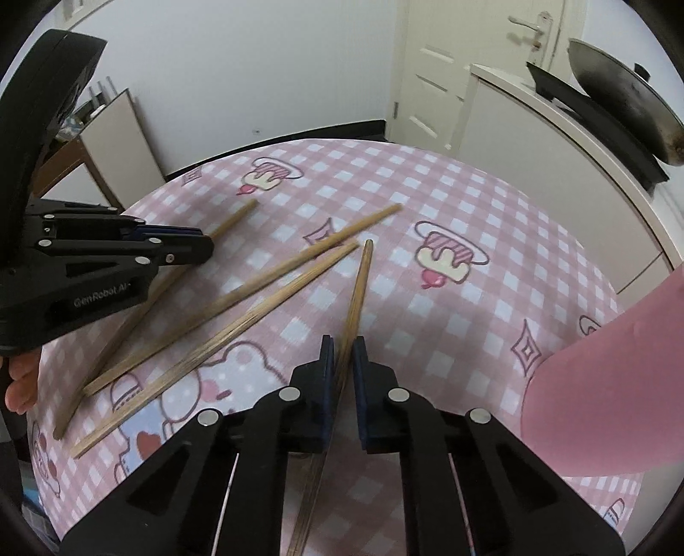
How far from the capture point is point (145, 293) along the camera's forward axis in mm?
91

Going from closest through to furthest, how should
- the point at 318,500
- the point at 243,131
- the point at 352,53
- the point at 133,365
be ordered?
the point at 318,500, the point at 133,365, the point at 352,53, the point at 243,131

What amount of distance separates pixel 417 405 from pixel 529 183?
38.9cm

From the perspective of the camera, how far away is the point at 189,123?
3.367 ft

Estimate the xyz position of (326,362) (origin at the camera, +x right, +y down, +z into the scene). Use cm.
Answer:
(-0.5, 3.3, 10.0)

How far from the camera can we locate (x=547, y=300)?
139 millimetres

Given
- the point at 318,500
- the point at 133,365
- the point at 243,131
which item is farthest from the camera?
the point at 243,131

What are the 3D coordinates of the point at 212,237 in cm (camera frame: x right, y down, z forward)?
(-8.7, -2.8, 16.3)

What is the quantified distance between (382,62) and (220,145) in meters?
1.004

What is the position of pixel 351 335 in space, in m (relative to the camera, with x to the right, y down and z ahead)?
(0.005, 0.028, 0.130)

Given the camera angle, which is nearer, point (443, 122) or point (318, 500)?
point (318, 500)

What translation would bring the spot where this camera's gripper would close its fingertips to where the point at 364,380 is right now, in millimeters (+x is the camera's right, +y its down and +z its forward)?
(7, -1, -42)

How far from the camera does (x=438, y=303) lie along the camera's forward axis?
0.140 m

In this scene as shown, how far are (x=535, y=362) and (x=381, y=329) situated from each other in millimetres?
98

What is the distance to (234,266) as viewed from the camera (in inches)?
6.02

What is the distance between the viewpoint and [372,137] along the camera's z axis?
1481 millimetres

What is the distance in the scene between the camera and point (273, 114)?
1.189 metres

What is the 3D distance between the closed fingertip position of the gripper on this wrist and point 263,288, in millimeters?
57

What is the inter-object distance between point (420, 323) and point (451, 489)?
3.85 inches

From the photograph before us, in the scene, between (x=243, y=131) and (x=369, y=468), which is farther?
(x=243, y=131)

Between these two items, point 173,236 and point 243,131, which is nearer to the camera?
point 173,236

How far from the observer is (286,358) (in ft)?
0.408

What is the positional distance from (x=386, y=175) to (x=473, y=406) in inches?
6.86

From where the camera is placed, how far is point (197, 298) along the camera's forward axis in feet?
0.463

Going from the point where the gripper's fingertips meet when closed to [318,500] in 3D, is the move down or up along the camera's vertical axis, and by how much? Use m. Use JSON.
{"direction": "down", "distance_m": 0.063}

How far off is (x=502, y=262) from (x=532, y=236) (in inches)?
2.02

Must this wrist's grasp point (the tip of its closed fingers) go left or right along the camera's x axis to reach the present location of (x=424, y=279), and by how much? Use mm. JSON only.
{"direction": "right", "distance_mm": 47}
